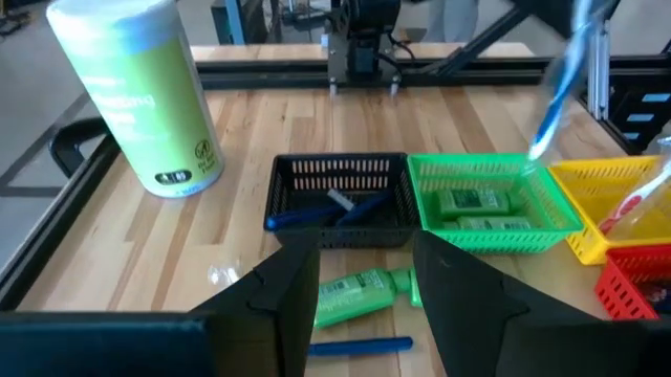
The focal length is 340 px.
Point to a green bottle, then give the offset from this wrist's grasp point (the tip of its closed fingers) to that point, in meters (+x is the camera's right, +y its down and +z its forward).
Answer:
(356, 295), offset (0.007, 0.076, 0.197)

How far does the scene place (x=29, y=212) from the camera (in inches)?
59.91

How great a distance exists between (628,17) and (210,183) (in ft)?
13.269

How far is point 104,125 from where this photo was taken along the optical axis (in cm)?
47.4

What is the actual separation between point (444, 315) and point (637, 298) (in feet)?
0.947

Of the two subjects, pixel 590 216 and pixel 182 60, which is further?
pixel 590 216

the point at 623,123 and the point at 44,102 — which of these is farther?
the point at 44,102

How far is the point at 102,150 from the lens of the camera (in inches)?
18.22

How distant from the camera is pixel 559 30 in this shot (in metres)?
0.209

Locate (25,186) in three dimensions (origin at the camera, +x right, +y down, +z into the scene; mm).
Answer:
(-1520, -20, 1636)

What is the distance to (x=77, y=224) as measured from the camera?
1.300 ft

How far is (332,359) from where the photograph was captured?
11.50 inches

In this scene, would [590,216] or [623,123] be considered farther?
[623,123]

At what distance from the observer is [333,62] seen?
0.612 meters

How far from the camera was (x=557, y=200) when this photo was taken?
0.348m

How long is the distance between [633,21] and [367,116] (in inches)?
145.08

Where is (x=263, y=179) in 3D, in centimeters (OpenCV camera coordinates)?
(-9.7, -1.5, 44.8)

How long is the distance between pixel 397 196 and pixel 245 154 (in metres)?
0.225
